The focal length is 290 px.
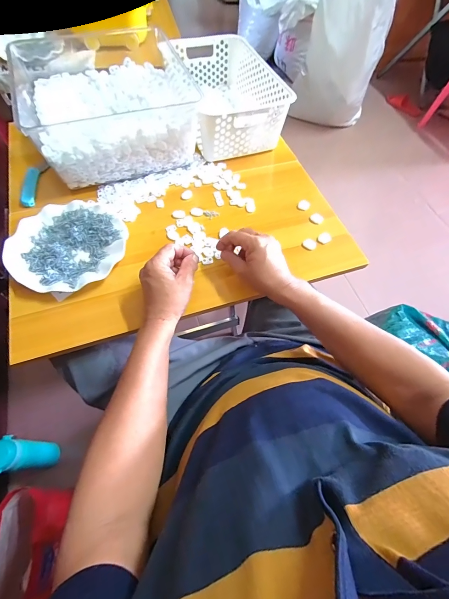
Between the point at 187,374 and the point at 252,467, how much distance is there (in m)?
0.229

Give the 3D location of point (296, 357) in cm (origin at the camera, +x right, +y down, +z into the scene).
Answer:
(11.0, 8.9, 44.3)

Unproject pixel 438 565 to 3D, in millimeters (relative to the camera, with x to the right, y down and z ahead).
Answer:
(115, 142, 155)

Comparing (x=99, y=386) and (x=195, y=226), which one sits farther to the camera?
(x=195, y=226)

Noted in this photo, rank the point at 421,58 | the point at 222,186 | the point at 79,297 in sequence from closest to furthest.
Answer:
the point at 79,297 < the point at 222,186 < the point at 421,58

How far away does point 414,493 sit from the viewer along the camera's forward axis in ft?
0.641

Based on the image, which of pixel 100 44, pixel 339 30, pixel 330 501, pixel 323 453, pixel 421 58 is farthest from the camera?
pixel 421 58

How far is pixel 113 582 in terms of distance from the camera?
0.215 meters

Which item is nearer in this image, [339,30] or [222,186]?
[222,186]

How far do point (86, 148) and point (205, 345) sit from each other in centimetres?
39.6

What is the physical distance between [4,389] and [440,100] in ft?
7.574

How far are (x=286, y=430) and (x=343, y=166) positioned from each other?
6.205 feet

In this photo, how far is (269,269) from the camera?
16.73 inches

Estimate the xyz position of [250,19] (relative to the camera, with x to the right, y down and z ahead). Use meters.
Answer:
(0.156, -1.650, 1.706)

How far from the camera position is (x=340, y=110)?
1.469 m

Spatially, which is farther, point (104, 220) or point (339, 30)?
point (339, 30)

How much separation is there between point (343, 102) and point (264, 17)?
0.765m

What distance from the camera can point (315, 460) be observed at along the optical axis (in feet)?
0.847

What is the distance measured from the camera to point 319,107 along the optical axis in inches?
61.13

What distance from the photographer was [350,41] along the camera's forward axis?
1211 mm

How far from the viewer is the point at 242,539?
0.629 ft

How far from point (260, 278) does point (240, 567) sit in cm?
32.3

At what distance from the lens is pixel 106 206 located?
543 millimetres
